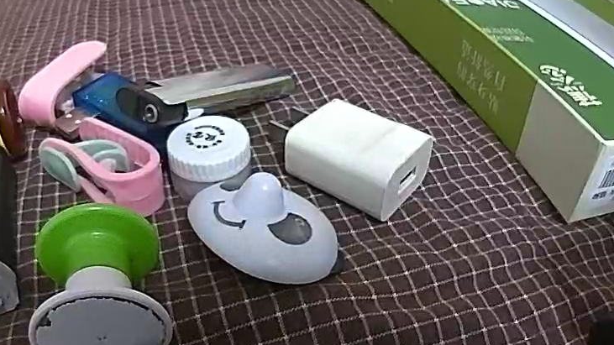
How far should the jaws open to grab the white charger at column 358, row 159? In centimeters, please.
about 4.5 centimeters
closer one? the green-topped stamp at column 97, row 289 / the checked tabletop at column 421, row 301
the green-topped stamp
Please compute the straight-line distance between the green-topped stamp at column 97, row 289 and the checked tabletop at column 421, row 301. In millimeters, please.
about 83 millimeters
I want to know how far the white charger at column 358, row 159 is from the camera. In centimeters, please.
about 15.2 centimeters
